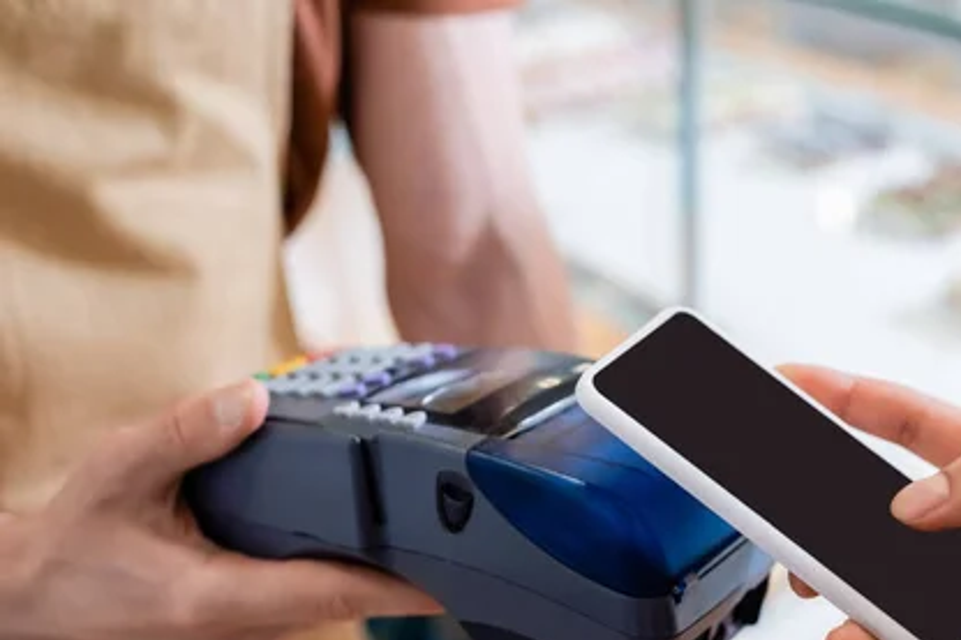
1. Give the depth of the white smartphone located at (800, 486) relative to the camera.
about 0.641 m
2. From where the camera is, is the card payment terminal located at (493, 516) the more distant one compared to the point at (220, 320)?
no
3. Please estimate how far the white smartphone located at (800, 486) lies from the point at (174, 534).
about 0.200 m
